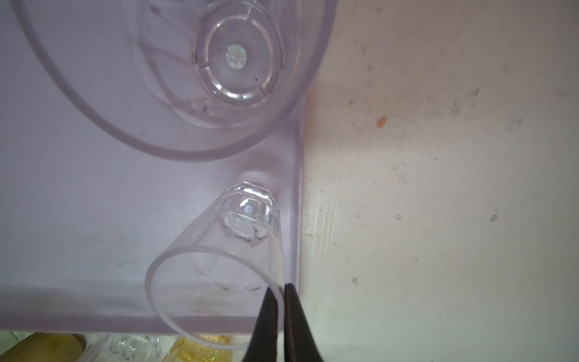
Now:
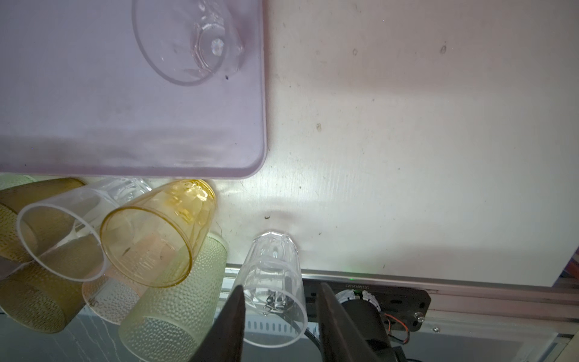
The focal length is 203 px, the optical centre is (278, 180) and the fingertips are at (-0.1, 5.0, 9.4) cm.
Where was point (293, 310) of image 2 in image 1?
out of view
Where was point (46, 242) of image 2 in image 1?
out of view
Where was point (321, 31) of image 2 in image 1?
[363, 198]
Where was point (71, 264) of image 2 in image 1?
out of view
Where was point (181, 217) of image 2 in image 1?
out of view
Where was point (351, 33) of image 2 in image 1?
[396, 200]
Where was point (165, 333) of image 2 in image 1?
out of view
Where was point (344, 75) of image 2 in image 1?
[386, 236]
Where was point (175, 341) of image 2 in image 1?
out of view
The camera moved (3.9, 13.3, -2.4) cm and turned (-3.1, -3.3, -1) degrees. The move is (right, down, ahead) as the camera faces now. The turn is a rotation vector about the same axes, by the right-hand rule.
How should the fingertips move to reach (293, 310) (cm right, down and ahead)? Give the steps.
In image 1: out of view, so can't triangulate
Depth by eye ≈ 23.0 cm
Right of the camera ≈ 1.8 cm
Down from the camera ≈ 13.8 cm
Offset = (right, down, depth) − fingertips = (1.8, 13.8, 23.0) − (-0.1, 5.0, 9.4) = (1.9, 8.8, 13.6) cm
Would closing now pinch that exact spot? no
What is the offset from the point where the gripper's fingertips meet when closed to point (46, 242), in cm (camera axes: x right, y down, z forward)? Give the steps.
In image 1: out of view, so can't triangulate
Depth by eye ≈ 20.7 cm
Right of the camera ≈ -23.8 cm
Down from the camera ≈ 5.9 cm
Offset = (right, down, depth) − fingertips = (-23.8, 5.9, 20.7) − (-0.1, 5.0, 9.4) = (-23.7, 0.9, 11.3) cm
Would closing now pinch that exact spot? no
